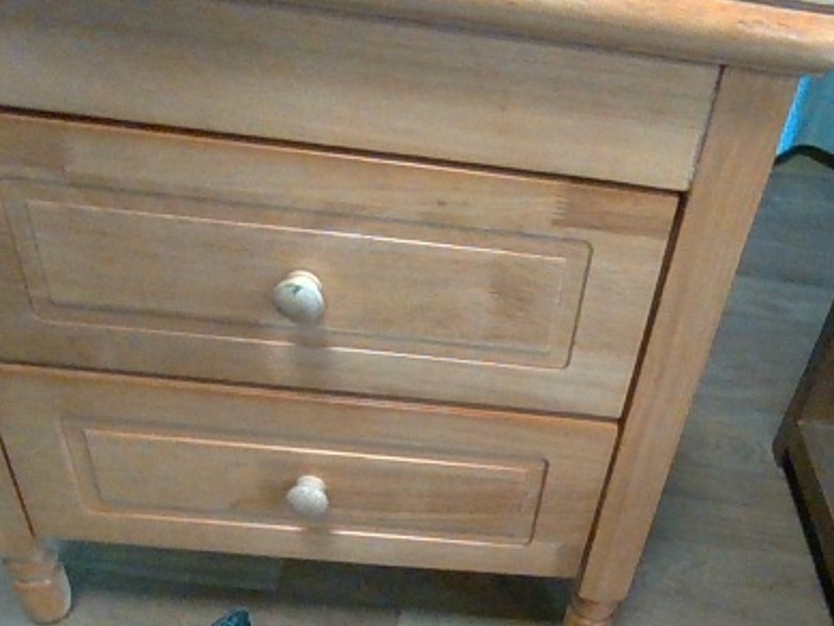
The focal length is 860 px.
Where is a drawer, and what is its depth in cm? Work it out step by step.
Position in the image: (121, 459)
Edges: (6, 448), (597, 504)
Span in pixels = √((597 - 6)² + (504 - 448)²) = 594 px
Physical span ≈ 37.0 cm
Distance from the camera = focal length · physical span / span in pixels = 860 · 37.0 / 594 = 53.6 cm
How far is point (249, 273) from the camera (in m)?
0.444
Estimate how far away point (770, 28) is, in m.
0.358
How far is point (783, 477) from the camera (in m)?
0.912
